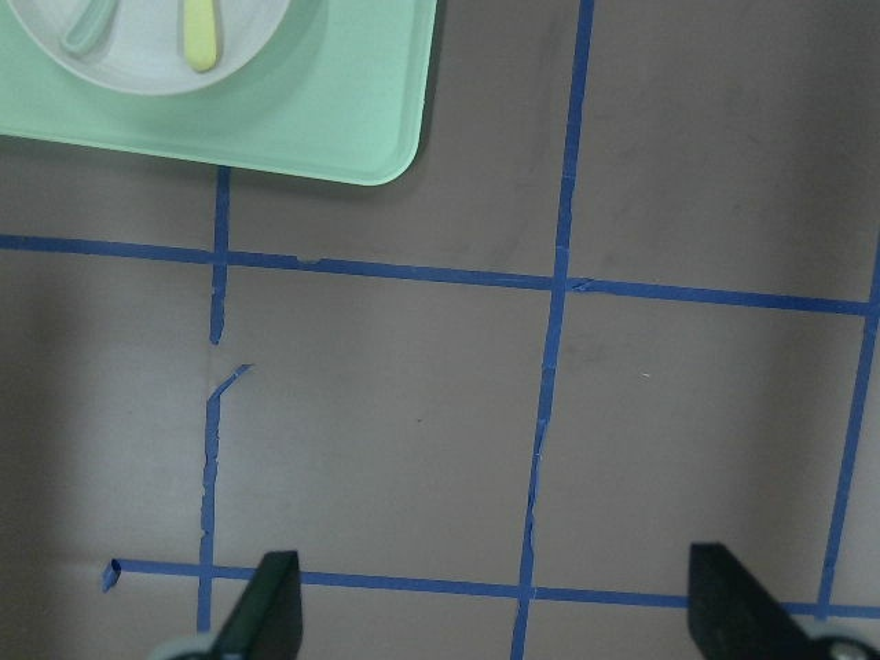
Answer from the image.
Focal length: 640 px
1. The tray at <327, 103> — how far ahead of the fingertips along the approach axis (mm)?
306
2. distance left right from fingers to the tray (mm)?
left by 95
3. The plate at <139, 55> is to the right of the end effector, true? Reply YES or NO.
NO
4. In the wrist cam, what up/down offset separates the end effector's pointing axis from the plate at <139, 55> (mm)?
up by 219
5. Does the TCP fall short of the plate at <139, 55> after 100 mm along its heading? Reply YES or NO.
YES
